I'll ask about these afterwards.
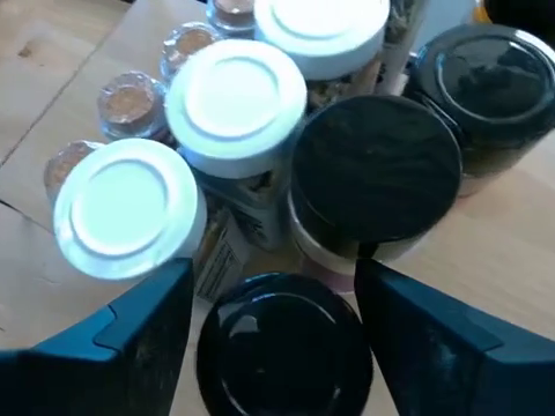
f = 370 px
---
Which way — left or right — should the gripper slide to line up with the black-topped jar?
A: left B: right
B
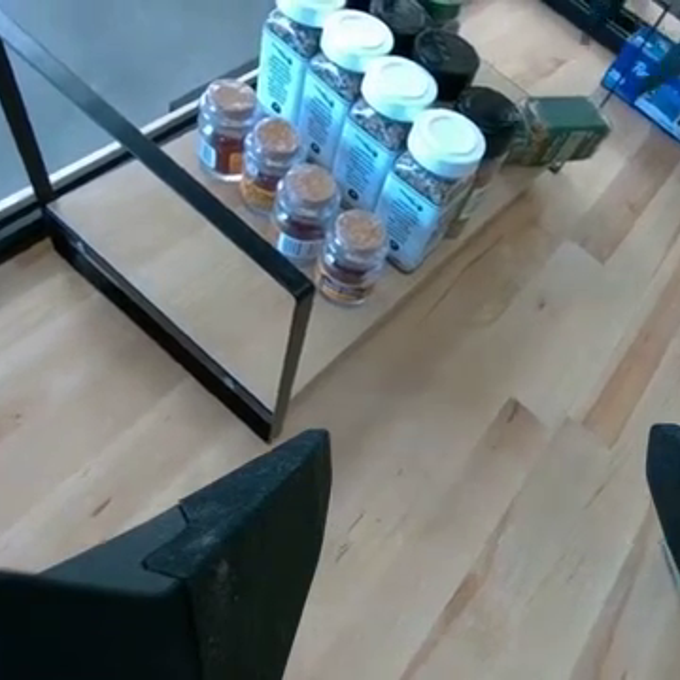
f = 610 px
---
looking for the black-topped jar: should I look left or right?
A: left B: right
B
